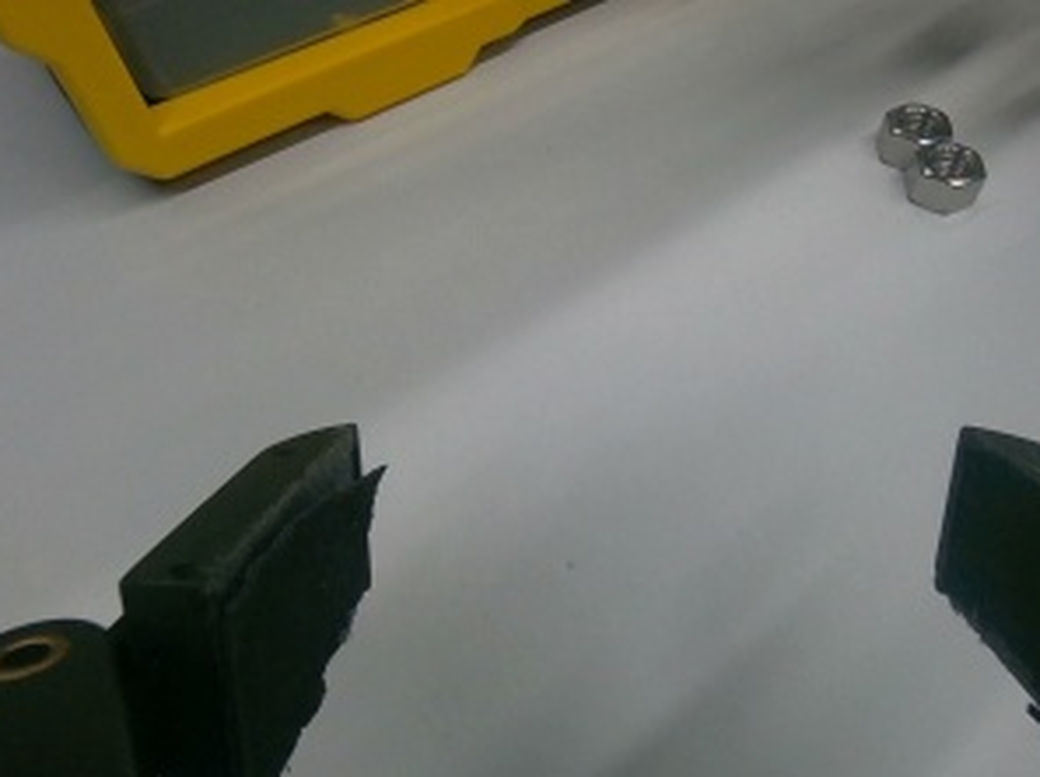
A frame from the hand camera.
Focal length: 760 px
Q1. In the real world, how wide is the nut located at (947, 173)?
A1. 22mm

